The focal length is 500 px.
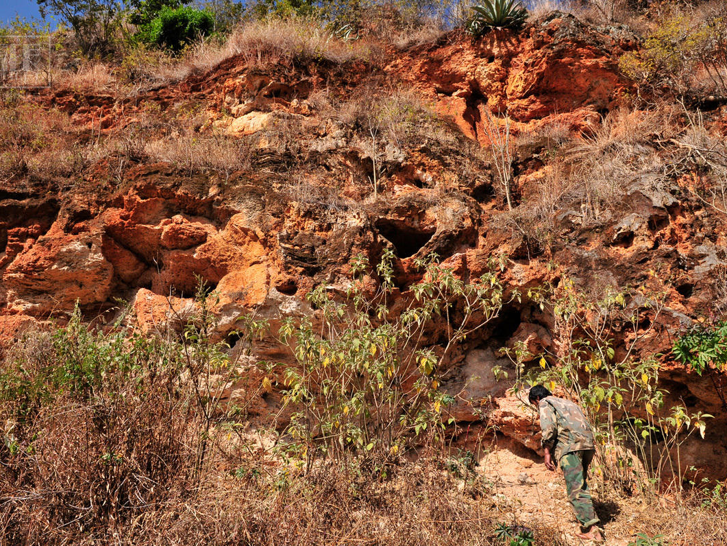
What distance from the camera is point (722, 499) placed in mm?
4586

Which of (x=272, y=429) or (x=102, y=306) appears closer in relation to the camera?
(x=272, y=429)

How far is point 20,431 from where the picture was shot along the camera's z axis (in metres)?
3.84

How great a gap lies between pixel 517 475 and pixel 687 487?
67.8 inches

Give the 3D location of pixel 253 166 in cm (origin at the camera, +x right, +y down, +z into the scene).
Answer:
(-149, -145, 682)

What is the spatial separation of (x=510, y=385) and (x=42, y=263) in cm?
572

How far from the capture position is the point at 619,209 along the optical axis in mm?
6058

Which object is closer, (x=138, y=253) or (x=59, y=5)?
(x=138, y=253)

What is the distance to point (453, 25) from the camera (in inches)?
410

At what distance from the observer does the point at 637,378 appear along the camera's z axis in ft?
16.9

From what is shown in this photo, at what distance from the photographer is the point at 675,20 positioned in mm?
8917

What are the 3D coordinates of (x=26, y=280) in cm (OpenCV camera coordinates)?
(-398, 9, 591)

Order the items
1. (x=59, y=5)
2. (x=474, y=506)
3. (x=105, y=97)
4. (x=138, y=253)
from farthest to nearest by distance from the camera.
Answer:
(x=59, y=5), (x=105, y=97), (x=138, y=253), (x=474, y=506)

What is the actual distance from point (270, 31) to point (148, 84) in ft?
8.56

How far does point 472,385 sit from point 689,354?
2332 mm

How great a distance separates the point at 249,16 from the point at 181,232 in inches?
331

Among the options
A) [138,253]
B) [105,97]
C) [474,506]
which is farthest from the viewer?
[105,97]

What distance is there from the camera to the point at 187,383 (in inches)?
172

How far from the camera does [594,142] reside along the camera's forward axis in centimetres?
804

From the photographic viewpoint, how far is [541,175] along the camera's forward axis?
778 cm

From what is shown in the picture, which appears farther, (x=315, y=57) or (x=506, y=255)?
(x=315, y=57)

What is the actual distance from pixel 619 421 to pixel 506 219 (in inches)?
104

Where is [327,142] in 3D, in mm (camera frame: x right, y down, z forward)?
(-545, -1961, 7536)
